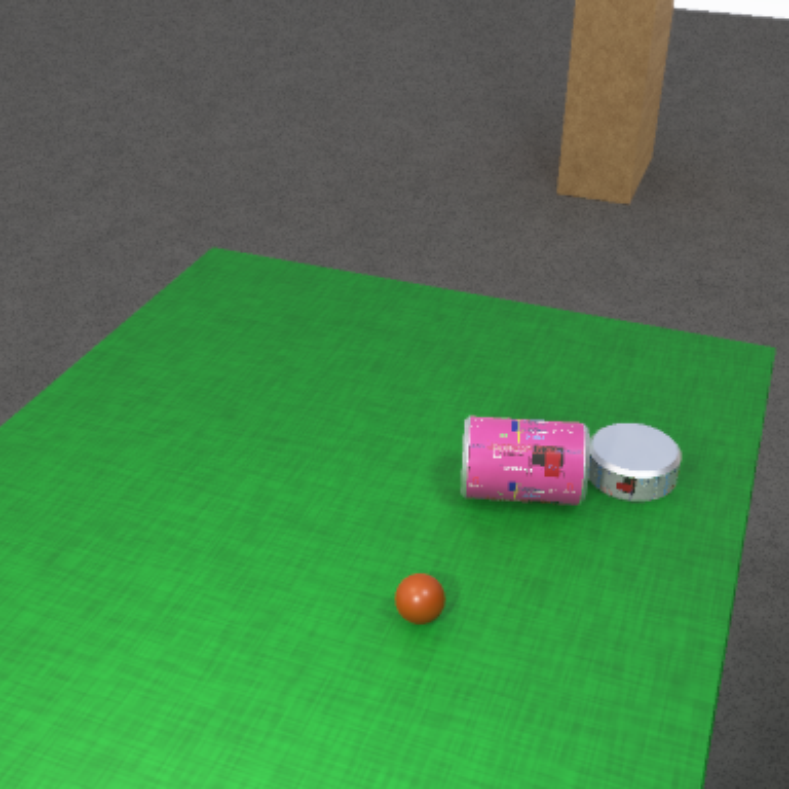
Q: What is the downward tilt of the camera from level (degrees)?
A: approx. 33 degrees
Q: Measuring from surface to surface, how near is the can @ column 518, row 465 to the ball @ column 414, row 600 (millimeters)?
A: approx. 118 millimeters
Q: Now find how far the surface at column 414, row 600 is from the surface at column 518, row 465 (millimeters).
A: approx. 174 millimeters
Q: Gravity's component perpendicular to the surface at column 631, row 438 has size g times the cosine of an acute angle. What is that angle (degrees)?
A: approx. 0 degrees
